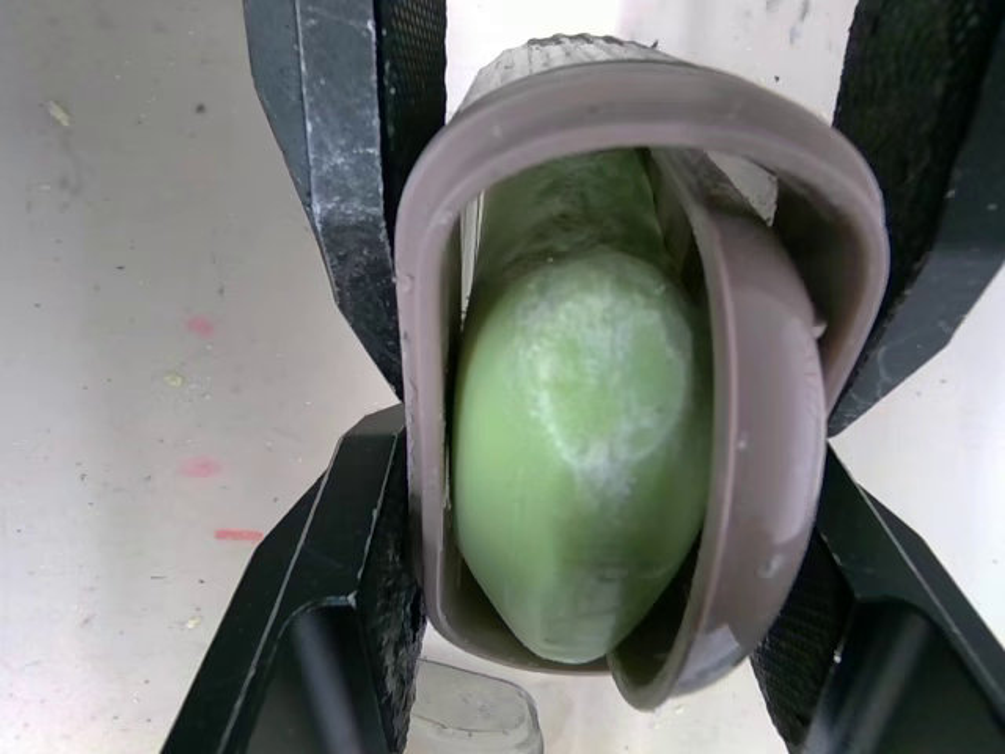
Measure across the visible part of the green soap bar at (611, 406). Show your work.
Actual span: about 2.4 cm
Edges: (454, 406), (710, 406)
Span in the image = 710 - 454 = 256 px
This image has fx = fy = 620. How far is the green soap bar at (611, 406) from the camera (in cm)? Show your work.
Distance = focal length * actual span / span in the image = 620 * 2.4 / 256 = 5.8 cm
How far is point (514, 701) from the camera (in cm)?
17.3
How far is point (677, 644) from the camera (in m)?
0.060
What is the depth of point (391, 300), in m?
0.062
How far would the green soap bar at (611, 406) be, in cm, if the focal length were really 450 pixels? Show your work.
Distance = focal length * actual span / span in the image = 450 * 2.4 / 256 = 4.2 cm
